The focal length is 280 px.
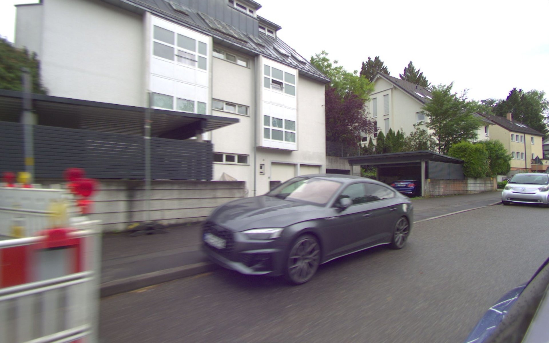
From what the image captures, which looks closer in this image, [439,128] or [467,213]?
[467,213]

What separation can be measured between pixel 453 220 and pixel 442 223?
0.77 meters

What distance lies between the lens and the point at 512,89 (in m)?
79.8

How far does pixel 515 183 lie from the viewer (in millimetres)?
13227

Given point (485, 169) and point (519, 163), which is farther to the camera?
point (519, 163)

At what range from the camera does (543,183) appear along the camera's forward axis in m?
12.7

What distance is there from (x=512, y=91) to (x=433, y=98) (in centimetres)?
7828

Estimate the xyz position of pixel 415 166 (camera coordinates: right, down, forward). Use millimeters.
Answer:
(11124, -136, 21839)

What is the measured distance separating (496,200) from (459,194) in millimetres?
3723

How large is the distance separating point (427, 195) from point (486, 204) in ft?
11.3

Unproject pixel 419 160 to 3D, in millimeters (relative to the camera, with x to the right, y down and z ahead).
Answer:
(9077, -439, 17287)

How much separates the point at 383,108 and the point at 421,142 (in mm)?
9713

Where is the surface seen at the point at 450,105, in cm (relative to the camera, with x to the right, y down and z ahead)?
(1393, -466, 2201)

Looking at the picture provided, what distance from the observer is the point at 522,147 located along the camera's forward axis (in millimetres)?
44119

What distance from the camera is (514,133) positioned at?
43225 mm

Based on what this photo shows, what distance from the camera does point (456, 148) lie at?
1961 cm

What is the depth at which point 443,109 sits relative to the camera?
74.2 ft

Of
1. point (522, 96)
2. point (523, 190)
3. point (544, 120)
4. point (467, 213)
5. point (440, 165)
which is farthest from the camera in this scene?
point (522, 96)

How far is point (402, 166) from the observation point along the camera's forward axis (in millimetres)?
22575

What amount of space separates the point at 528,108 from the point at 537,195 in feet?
283

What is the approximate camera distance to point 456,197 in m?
15.4

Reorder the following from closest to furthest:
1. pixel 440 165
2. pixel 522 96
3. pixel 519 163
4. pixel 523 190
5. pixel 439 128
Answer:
pixel 523 190 < pixel 440 165 < pixel 439 128 < pixel 519 163 < pixel 522 96

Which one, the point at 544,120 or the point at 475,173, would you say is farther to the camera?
the point at 544,120
